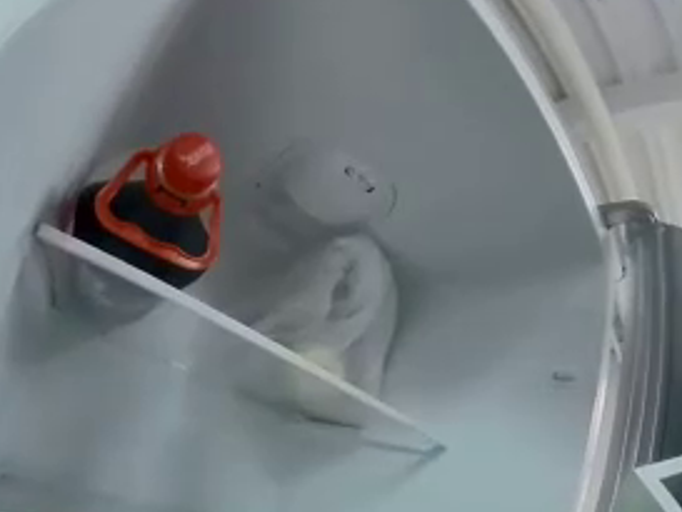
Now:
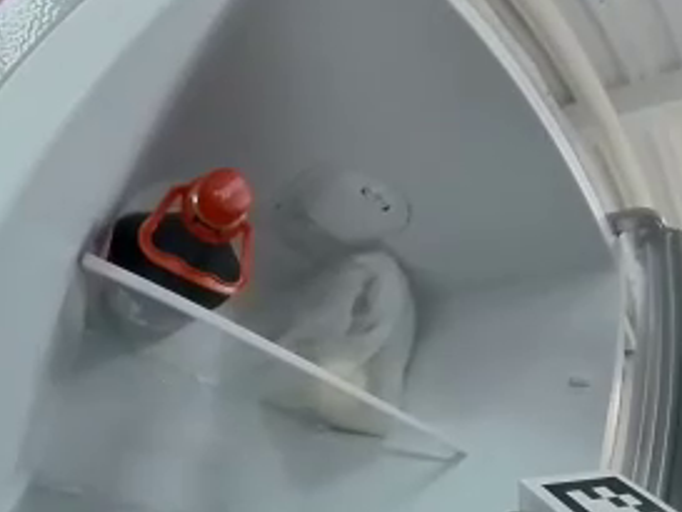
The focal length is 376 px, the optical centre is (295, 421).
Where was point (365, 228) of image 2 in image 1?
[348, 210]
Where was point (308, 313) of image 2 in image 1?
[287, 298]
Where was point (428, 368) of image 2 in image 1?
[409, 357]
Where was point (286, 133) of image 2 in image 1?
[267, 107]
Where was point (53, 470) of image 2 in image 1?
[19, 459]
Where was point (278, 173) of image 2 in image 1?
[258, 150]
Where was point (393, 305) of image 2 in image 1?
[374, 292]
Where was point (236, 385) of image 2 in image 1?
[210, 372]
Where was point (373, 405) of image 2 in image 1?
[352, 395]
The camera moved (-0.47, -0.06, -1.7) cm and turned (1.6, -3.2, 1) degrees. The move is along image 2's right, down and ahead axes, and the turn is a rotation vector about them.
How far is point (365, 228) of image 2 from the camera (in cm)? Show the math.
In image 1: (348, 210)
Lens distortion: too large to triangulate
Depth ≈ 39.0 cm
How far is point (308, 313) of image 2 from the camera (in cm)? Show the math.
In image 1: (287, 298)
Lens distortion: small
Corrected for the turn = (287, 298) rotated by (-1.6, 3.2, -1) degrees = (306, 309)
Shift in y = 309 − 313 = -4 px, too small to triangulate
Depth ≈ 47.5 cm
